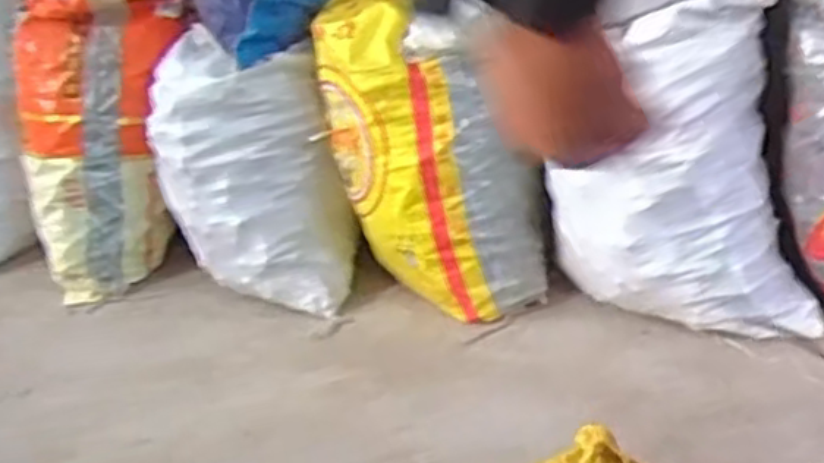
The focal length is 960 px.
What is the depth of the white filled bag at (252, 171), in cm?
132.4
